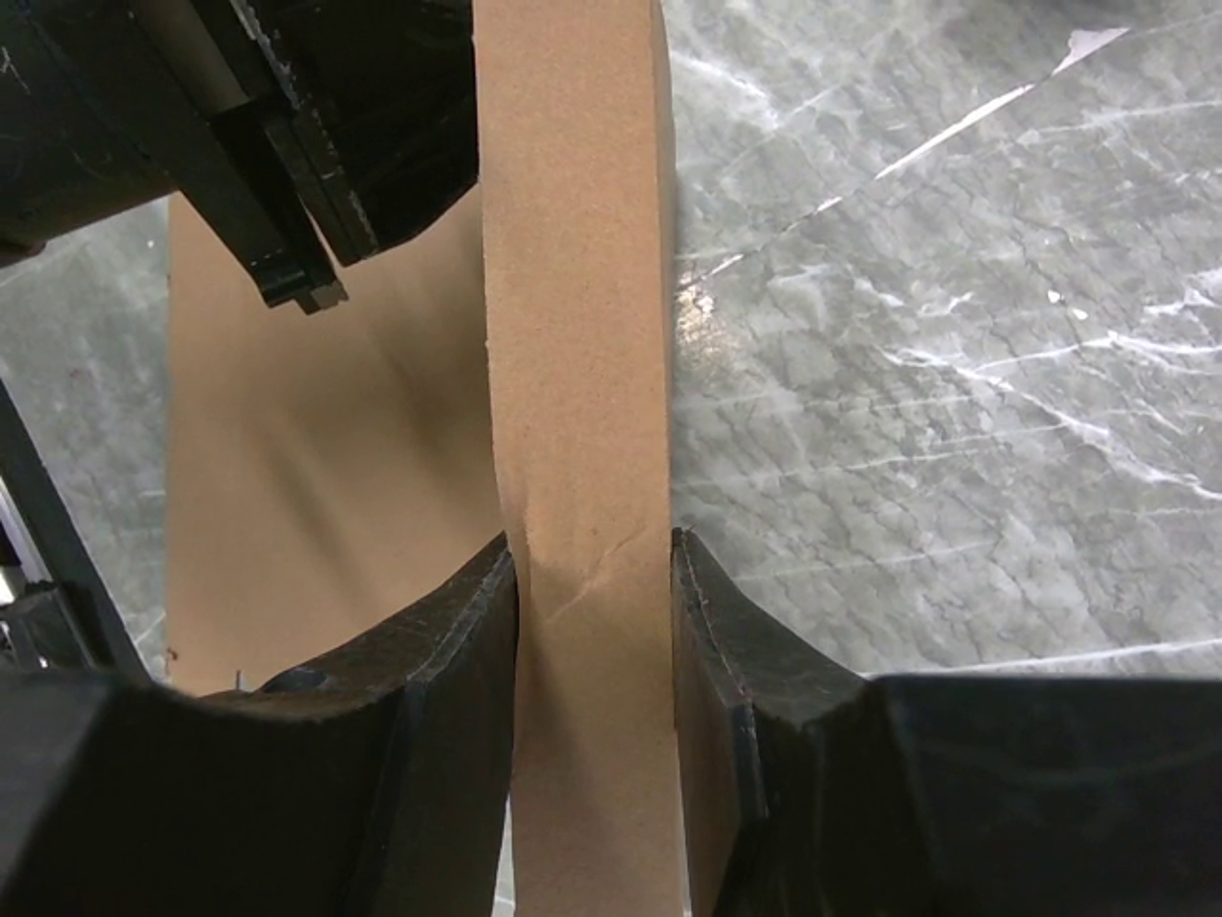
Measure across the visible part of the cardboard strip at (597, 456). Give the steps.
True size ≈ 2.8 cm
Endpoints: (498, 461), (668, 454)
Size in pixels = √((668 - 498)² + (461 - 454)²) = 170 px
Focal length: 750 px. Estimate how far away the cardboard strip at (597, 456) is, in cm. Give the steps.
Depth = focal length · true size / size in pixels = 750 · 2.8 / 170 = 12.4 cm
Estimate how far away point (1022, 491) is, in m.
0.260
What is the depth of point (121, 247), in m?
0.294
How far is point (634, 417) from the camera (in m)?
0.125
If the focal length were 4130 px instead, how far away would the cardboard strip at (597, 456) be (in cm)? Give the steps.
Depth = focal length · true size / size in pixels = 4130 · 2.8 / 170 = 68.0 cm
